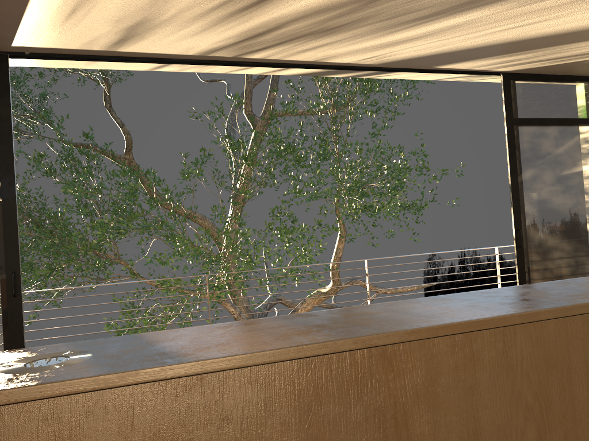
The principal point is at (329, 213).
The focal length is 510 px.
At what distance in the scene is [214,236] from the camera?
1284cm

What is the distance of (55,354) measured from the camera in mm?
899

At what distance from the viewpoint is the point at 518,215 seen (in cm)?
475

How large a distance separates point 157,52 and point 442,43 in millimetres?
1964

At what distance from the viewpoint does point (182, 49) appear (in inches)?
137

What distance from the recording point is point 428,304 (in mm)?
1154

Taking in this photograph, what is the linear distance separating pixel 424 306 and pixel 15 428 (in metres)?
0.78

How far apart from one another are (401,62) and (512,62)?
3.11 feet

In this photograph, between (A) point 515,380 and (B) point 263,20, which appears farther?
(B) point 263,20

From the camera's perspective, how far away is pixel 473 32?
122 inches

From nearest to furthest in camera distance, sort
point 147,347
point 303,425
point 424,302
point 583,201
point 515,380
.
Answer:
point 303,425 → point 147,347 → point 515,380 → point 424,302 → point 583,201

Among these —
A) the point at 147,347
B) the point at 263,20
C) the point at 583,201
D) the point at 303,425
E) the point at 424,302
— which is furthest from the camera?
the point at 583,201

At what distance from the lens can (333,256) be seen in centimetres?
1068

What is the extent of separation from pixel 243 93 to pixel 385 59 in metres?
11.9

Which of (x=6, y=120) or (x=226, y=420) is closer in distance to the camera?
(x=226, y=420)

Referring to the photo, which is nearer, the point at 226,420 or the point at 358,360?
the point at 226,420

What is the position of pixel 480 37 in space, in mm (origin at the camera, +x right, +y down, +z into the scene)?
(955, -1116, 3222)

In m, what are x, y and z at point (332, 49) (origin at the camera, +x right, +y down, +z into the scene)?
(0.02, -1.14, 3.54)

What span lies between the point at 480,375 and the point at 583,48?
3458 millimetres

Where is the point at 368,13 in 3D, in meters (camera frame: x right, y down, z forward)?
(0.20, -1.03, 2.62)

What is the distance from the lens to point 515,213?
474 cm

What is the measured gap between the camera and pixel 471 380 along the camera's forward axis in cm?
94

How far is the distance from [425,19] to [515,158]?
2.42 m
